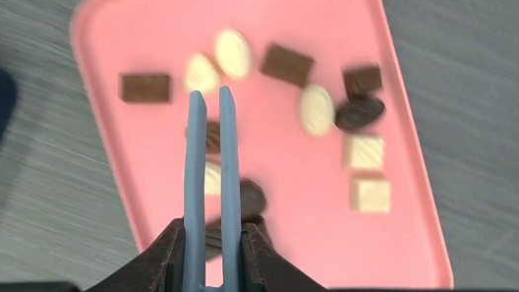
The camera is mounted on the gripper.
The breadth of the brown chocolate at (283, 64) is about 21 mm.
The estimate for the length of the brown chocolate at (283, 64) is 33 mm.
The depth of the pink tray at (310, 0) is 281 mm.
